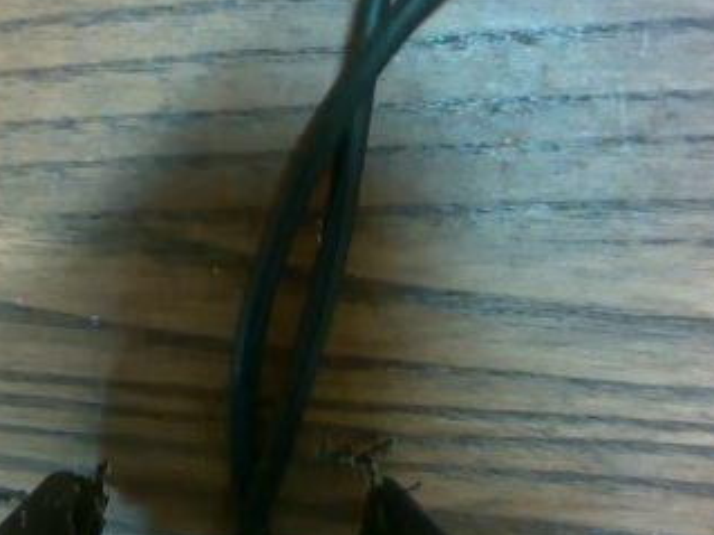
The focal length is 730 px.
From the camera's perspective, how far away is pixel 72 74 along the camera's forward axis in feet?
0.320

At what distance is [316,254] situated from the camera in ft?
0.332

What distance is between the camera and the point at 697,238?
10.3 cm

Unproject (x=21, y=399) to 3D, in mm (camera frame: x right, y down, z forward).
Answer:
(-50, 20, 102)

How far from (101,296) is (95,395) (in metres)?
0.015

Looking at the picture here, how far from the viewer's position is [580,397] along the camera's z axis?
0.342 feet

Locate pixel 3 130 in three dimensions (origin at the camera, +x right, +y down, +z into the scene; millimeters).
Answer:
(-51, -20, 98)

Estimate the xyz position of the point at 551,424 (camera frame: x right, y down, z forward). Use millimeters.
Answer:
(26, 21, 104)

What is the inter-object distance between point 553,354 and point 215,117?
5.6cm

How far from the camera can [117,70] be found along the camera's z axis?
0.098 metres

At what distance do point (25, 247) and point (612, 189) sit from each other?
81mm

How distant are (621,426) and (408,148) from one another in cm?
4.7

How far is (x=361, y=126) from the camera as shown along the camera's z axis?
3.91 inches

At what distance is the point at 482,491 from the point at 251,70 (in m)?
0.066

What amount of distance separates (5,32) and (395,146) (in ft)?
0.190

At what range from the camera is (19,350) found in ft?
0.331

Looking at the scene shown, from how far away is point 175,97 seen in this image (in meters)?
0.098

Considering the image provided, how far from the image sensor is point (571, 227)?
0.102 m
